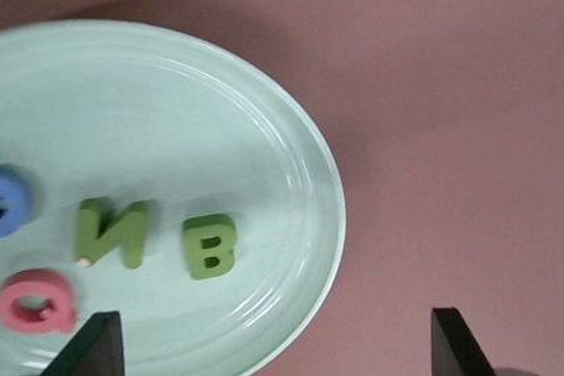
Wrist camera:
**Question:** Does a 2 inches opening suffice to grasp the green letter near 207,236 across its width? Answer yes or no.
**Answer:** Yes.

